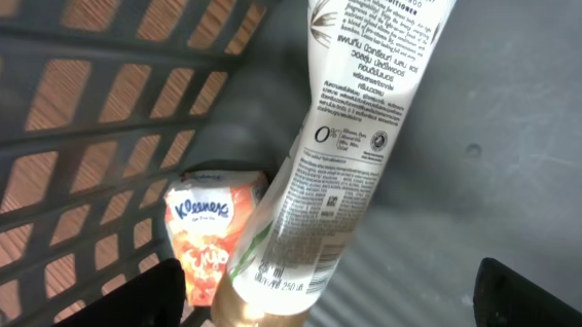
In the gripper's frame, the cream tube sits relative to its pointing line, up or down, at 67 mm up.
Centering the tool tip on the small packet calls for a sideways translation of 58 mm left.
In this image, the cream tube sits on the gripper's right.
